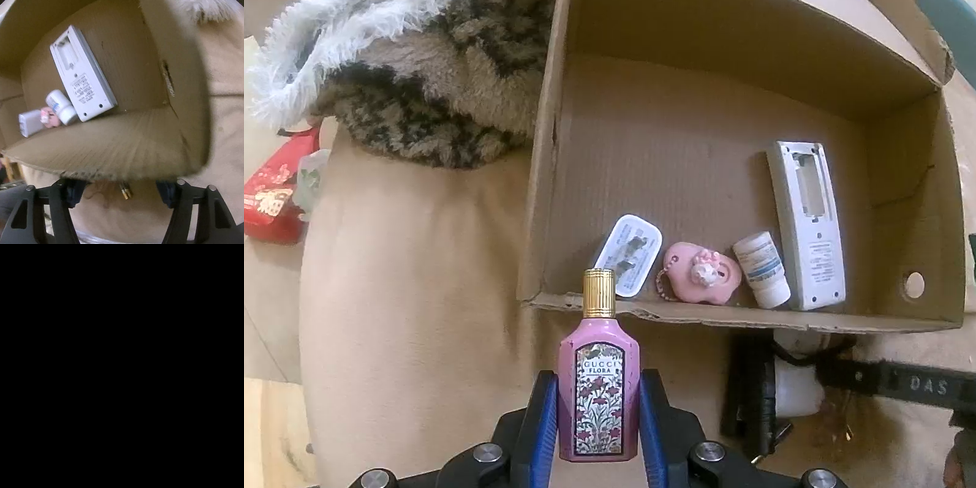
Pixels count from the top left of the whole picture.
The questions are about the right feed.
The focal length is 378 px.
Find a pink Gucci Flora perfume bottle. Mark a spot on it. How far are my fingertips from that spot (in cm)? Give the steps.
Where the fingertips would meet: pixel (595, 379), depth ≈ 13.1 cm
Pink Gucci Flora perfume bottle: pixel (599, 398), depth ≈ 10.3 cm
Forward = object depth - fingertip depth = 10.3 - 13.1 = -2.8 cm
Right of the fingertips ≈ 0.1 cm
Down from the fingertips ≈ -0.2 cm
Straight-line distance = √(forward² + right² + down²) = √((-2.8)² + 0.1² + (-0.2)²) = 2.8 cm
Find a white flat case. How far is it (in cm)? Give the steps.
Pixel: (631, 257)
Opposite edges: (604, 243), (651, 268)
Span in the image = √((651 - 604)² + (268 - 243)²) = 53 px
Physical span ≈ 2.8 cm
Depth = focal length · physical span / span in the image = 378 · 2.8 / 53 = 20.0 cm
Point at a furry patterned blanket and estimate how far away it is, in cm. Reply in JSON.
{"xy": [430, 67], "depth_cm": 19.8}
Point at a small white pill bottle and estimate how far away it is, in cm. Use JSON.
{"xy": [762, 269], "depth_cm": 22.3}
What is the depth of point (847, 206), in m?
0.26
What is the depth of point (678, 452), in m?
0.08
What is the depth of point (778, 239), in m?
0.25
